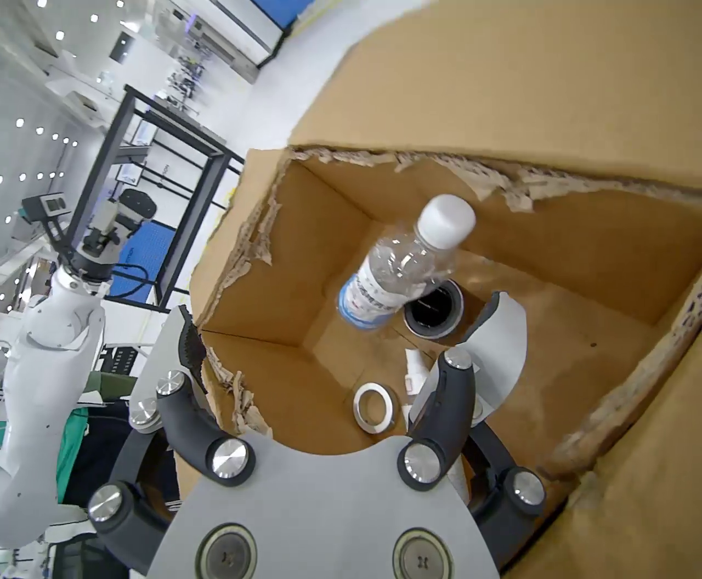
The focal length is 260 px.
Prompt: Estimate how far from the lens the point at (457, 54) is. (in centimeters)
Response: It's roughly 12.8 cm from the lens.

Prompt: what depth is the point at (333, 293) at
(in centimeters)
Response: About 38.0 cm.

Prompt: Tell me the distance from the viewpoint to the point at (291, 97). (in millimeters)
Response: That's 2648 mm.

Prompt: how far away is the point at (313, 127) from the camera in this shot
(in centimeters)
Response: I'd estimate 22.9 cm.

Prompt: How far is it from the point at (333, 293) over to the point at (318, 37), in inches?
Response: Straight line: 136.0 in.

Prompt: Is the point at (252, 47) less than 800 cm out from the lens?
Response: yes

